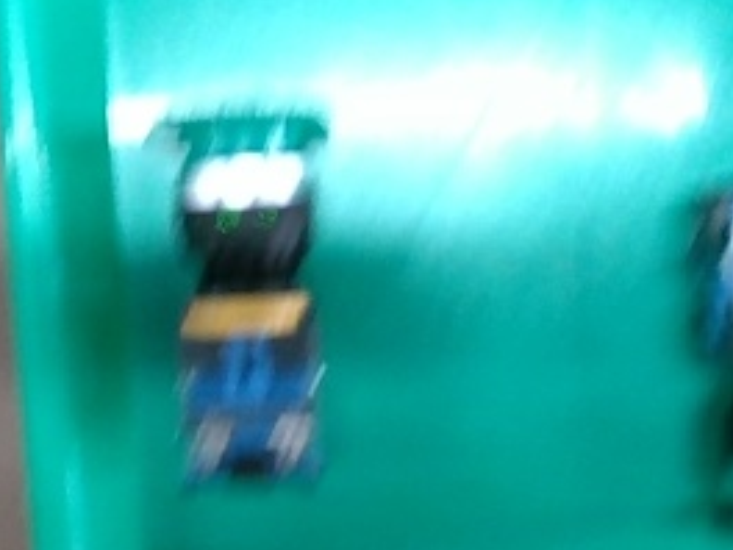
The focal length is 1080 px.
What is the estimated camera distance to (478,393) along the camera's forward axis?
254 millimetres

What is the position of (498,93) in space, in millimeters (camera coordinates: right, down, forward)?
(28, -40, 250)

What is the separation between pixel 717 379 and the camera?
256 mm

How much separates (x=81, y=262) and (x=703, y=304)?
0.139 metres

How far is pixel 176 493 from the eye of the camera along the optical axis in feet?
0.826

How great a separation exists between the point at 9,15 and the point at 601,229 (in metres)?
0.137

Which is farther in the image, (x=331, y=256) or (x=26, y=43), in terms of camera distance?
(x=331, y=256)

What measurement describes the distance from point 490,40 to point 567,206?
41 mm

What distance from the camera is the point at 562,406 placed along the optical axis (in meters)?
0.255

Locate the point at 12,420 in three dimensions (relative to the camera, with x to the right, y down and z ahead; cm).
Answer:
(-8.5, 3.5, 24.9)

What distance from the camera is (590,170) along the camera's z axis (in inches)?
9.92

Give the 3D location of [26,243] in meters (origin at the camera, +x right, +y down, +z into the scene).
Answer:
(-0.073, -0.007, 0.225)

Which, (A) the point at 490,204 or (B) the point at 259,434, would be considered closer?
(B) the point at 259,434

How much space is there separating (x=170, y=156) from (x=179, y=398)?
5.6 centimetres

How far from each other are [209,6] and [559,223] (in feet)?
0.303

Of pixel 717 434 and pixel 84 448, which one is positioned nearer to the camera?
pixel 84 448

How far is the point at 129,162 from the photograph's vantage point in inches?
9.70

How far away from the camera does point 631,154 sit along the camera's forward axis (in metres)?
0.252

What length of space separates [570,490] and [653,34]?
0.104 metres

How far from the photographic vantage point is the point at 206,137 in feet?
0.761

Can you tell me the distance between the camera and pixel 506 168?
0.824ft
